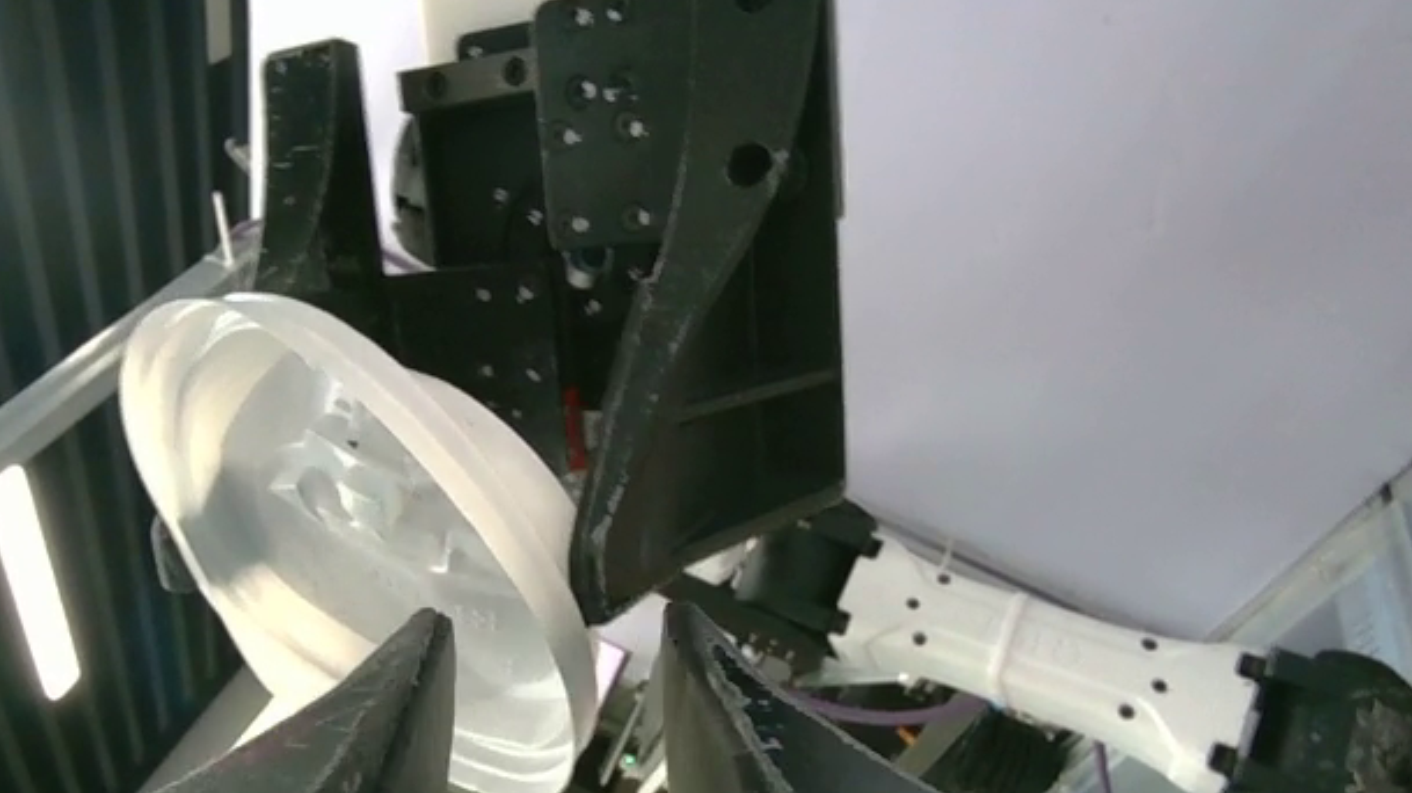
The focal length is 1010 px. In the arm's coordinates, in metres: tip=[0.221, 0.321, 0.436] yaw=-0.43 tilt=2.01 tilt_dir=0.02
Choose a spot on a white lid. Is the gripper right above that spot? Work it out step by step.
White lid: at (355, 497)
Spot straight below the gripper: (558, 620)
Offset right in the image ≈ 0.004 m
Offset up in the image ≈ 0.012 m
Image right, in the arm's axes = (cos(yaw), sin(yaw)) = (cos(-0.43), sin(-0.43)) = (0.909, -0.417)
Image up, in the arm's axes = (-sin(yaw), cos(yaw)) = (0.417, 0.909)
Move = offset right × image right + offset up × image up = 0.004 × (0.909, -0.417) + 0.012 × (0.417, 0.909) = (0.009, 0.009) m
Goal = tip + move = (0.221, 0.321) + (0.009, 0.009) = (0.230, 0.330) m
Distance to move = √(0.009² + 0.009²) = 0.013 m
Lined up (within 0.02 m)? 0.013 < 0.02, so yes
